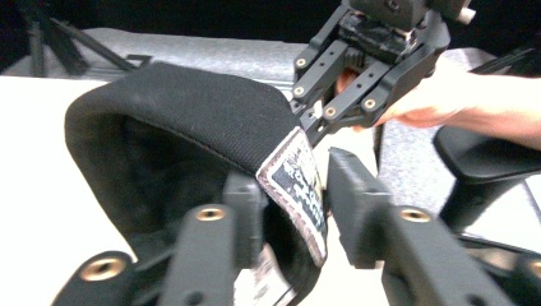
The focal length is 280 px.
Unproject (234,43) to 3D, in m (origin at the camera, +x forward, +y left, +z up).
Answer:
(1.458, 0.185, 0.574)

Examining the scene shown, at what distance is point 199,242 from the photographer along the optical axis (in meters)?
0.060

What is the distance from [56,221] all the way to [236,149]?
321 mm

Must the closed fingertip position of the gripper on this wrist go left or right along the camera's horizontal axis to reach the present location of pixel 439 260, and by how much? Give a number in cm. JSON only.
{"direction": "right", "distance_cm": 2.3}

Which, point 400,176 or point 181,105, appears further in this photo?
point 400,176

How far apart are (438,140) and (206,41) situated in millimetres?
1365

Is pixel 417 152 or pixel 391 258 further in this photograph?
pixel 417 152

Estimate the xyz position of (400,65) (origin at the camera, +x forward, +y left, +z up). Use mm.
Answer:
(169, -80, 53)

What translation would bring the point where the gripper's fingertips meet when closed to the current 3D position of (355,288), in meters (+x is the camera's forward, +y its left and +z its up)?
(0.152, -0.072, -0.125)

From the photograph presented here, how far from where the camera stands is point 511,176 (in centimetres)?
33.2

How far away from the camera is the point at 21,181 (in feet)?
1.077

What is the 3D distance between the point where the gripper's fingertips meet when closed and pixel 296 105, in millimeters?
82

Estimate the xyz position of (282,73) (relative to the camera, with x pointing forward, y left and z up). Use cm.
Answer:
(133.6, -6.5, 38.3)

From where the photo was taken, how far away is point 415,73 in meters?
0.173

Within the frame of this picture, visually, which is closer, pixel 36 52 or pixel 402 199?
pixel 402 199

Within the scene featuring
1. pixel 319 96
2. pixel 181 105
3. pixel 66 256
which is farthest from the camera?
pixel 66 256

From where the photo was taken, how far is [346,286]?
26.5cm

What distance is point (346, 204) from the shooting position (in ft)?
0.281

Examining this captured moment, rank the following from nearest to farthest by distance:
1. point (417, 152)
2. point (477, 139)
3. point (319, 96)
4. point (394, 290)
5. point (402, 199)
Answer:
point (394, 290), point (319, 96), point (477, 139), point (402, 199), point (417, 152)

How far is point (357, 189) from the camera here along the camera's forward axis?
7.9cm

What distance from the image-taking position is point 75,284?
0.176 feet

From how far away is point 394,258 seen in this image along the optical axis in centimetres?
6.6

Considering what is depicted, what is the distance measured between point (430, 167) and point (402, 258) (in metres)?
1.265

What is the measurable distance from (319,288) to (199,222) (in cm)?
23.8

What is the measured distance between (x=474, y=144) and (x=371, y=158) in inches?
5.28

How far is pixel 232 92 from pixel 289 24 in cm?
136.3

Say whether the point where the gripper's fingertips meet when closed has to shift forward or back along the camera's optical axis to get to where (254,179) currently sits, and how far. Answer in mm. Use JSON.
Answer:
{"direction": "back", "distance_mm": 31}
